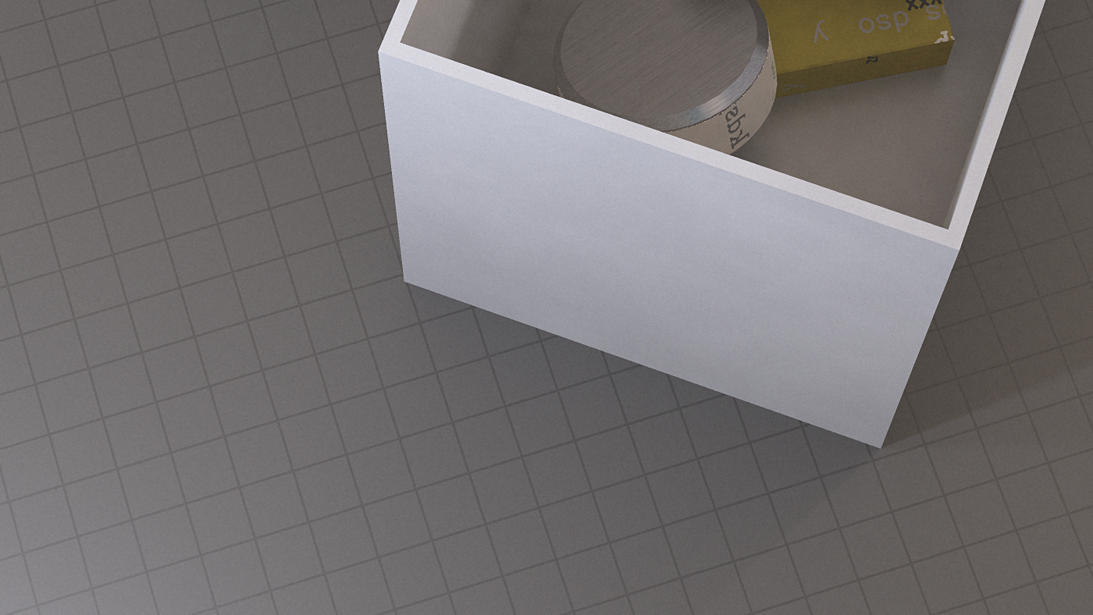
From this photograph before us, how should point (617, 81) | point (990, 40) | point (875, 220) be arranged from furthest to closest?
1. point (990, 40)
2. point (617, 81)
3. point (875, 220)

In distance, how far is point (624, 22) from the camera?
1141mm

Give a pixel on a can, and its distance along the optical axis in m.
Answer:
(671, 66), 1.123 m

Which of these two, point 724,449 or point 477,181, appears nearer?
point 477,181

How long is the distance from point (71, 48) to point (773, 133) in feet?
0.950

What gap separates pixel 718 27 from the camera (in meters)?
1.131

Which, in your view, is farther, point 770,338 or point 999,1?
point 999,1

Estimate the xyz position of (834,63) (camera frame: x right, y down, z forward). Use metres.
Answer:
(0.115, -0.098, 1.170)

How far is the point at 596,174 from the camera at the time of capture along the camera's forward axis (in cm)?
99.0

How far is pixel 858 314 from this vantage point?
102.2 cm

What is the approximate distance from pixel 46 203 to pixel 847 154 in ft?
1.062

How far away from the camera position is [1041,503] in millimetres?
1138

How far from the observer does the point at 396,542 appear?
3.712 feet

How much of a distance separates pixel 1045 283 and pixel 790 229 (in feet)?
0.754

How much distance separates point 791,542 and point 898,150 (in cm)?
17.0

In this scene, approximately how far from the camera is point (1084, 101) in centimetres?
119.6

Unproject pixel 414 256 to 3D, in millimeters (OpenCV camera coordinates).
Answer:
(-51, -20, 1135)

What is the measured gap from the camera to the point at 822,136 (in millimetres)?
1186
